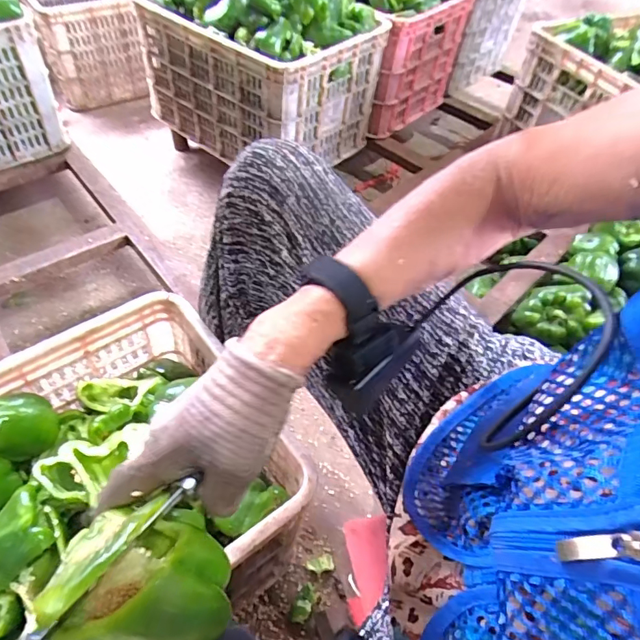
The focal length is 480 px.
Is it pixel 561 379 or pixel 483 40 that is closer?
pixel 561 379

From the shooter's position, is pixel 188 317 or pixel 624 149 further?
pixel 188 317

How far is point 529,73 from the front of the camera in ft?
3.779

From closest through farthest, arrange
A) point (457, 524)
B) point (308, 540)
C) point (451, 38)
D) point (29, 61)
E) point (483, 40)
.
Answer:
point (457, 524) → point (308, 540) → point (29, 61) → point (451, 38) → point (483, 40)

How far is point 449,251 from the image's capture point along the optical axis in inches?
12.87

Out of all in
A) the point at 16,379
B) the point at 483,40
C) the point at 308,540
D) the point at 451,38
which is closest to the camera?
the point at 16,379

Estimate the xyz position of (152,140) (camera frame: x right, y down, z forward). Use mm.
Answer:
(-494, -526, 1370)

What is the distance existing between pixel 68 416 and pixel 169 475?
397 millimetres

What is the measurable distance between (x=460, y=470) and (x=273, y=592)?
48.6 centimetres

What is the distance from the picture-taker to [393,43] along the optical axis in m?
1.096

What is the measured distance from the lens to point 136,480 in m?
0.270

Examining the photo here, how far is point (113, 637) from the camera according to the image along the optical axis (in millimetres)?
228

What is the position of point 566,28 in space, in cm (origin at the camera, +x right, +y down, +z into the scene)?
(54.2, -64.4, 111.6)

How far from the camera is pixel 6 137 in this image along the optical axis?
3.273ft

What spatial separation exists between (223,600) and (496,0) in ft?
5.459

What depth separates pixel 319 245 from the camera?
424 mm

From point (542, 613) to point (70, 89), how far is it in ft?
5.404

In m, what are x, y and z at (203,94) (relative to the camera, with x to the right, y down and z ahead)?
(-0.262, -0.501, 1.050)

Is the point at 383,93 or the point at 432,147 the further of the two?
the point at 432,147

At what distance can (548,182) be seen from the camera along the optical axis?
0.299 metres

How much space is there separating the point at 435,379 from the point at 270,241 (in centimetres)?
18.7

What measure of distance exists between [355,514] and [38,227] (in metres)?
0.942

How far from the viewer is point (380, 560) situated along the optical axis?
16.79 inches
